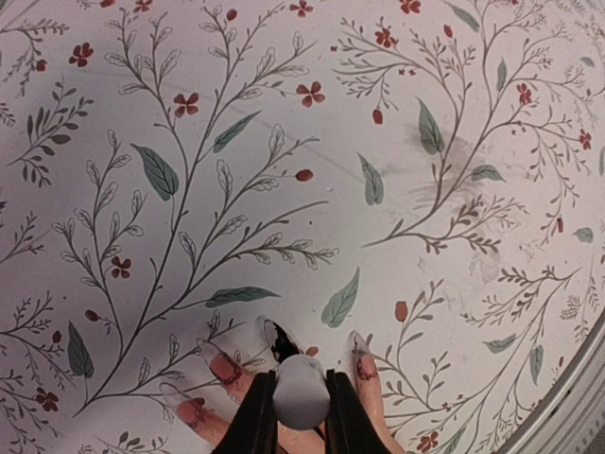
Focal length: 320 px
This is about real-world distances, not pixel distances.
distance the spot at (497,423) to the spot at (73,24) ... 38.1 cm
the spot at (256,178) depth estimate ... 14.9 cm
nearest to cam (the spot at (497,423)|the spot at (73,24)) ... The spot at (73,24)
